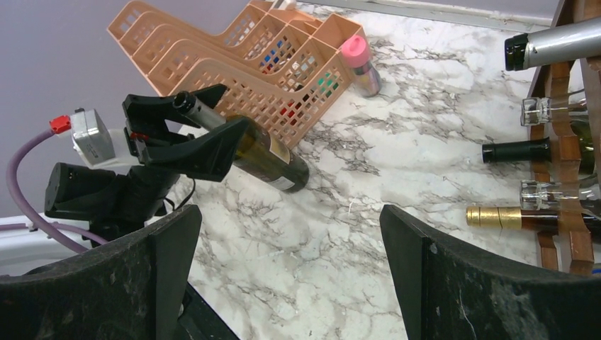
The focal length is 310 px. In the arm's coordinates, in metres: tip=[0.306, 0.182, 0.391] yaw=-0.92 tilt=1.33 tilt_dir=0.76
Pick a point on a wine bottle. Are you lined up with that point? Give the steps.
Wine bottle: at (509, 217)
Going straight down, the gripper lands at: (406, 279)
Gap right in the image ≈ 0.144 m
Gap up in the image ≈ 0.062 m
Image right, in the arm's axes = (cos(yaw), sin(yaw)) = (cos(-0.92), sin(-0.92)) = (0.606, -0.796)
Image up, in the arm's axes = (-sin(yaw), cos(yaw)) = (0.796, 0.606)
Move = gap right × image right + gap up × image up = 0.144 × (0.606, -0.796) + 0.062 × (0.796, 0.606) = (0.137, -0.077) m
New position = tip + move = (0.306, 0.182) + (0.137, -0.077) = (0.443, 0.105) m
Distance to move = √(0.137² + (-0.077)²) = 0.157 m
Lined up (within 0.02 m)? 0.157 ≥ 0.02, so no
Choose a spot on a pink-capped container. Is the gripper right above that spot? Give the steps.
Pink-capped container: at (356, 46)
Going straight down, the gripper lands at: (406, 279)
Gap right in the image ≈ -0.008 m
Gap up in the image ≈ 0.346 m
Image right, in the arm's axes = (cos(yaw), sin(yaw)) = (cos(-0.92), sin(-0.92)) = (0.606, -0.796)
Image up, in the arm's axes = (-sin(yaw), cos(yaw)) = (0.796, 0.606)
Move = gap right × image right + gap up × image up = -0.008 × (0.606, -0.796) + 0.346 × (0.796, 0.606) = (0.271, 0.216) m
New position = tip + move = (0.306, 0.182) + (0.271, 0.216) = (0.577, 0.398) m
Distance to move = √(0.271² + 0.216²) = 0.347 m
Lined up (within 0.02 m)? 0.347 ≥ 0.02, so no
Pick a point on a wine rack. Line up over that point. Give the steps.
Wine rack: at (555, 130)
Going straight down, the gripper lands at: (406, 279)
Gap right in the image ≈ 0.193 m
Gap up in the image ≈ 0.127 m
Image right, in the arm's axes = (cos(yaw), sin(yaw)) = (cos(-0.92), sin(-0.92)) = (0.606, -0.796)
Image up, in the arm's axes = (-sin(yaw), cos(yaw)) = (0.796, 0.606)
Move = gap right × image right + gap up × image up = 0.193 × (0.606, -0.796) + 0.127 × (0.796, 0.606) = (0.218, -0.077) m
New position = tip + move = (0.306, 0.182) + (0.218, -0.077) = (0.524, 0.105) m
Distance to move = √(0.218² + (-0.077)²) = 0.231 m
Lined up to begin with (within 0.02 m)? 0.231 ≥ 0.02, so no
